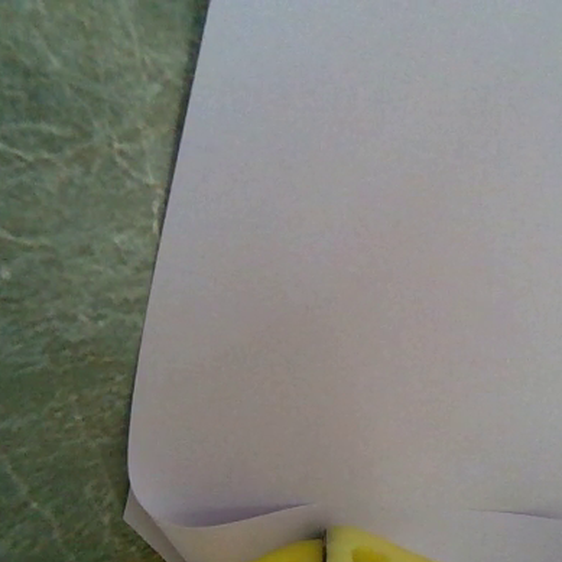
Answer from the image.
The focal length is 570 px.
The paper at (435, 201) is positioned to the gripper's right.
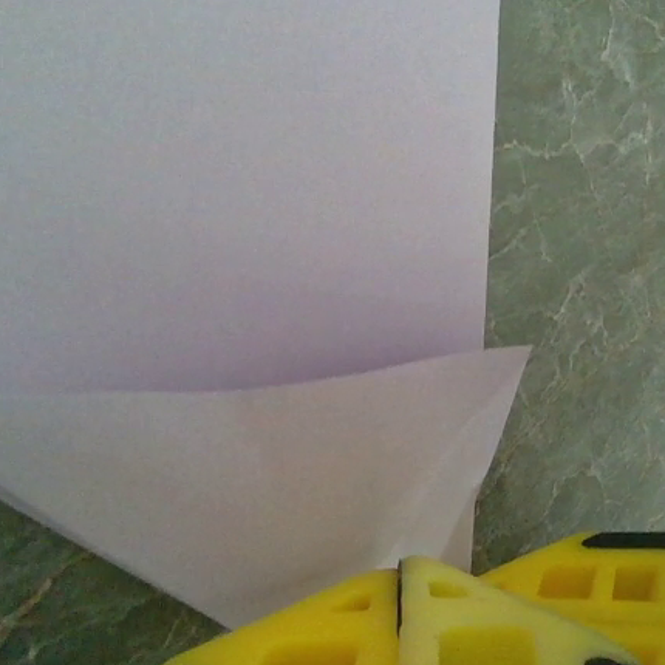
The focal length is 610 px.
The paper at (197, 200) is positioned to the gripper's left.
